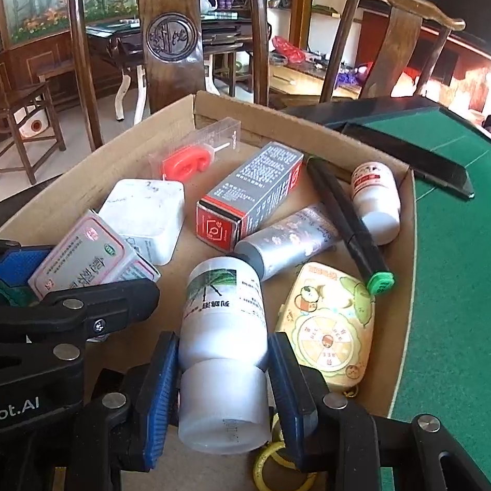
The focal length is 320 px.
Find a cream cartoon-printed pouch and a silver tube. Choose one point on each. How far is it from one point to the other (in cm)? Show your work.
Cream cartoon-printed pouch: at (324, 321), depth ≈ 14.2 cm
Silver tube: at (288, 237), depth ≈ 17.4 cm
Offset across the image ≈ 4.3 cm
Depth offset = 17.4 − 14.2 = 3.2 cm
Total distance = √(offset across the image² + depth offset²) = √(4.3² + 3.2²) = 5.4 cm
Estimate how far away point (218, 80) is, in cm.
246.3
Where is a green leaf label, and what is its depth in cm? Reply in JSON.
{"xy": [225, 304], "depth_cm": 11.3}
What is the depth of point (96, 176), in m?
0.206
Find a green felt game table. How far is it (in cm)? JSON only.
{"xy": [475, 257], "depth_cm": 20.7}
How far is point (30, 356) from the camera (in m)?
0.064
